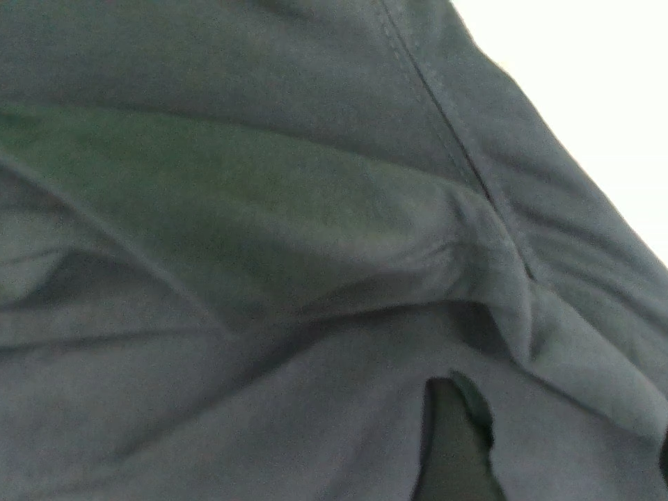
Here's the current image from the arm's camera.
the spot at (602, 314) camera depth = 18.8 centimetres
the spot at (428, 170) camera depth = 17.5 centimetres
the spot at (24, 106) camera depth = 16.6 centimetres
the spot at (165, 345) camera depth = 17.0 centimetres
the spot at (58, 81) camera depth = 16.6 centimetres
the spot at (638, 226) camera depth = 18.5 centimetres
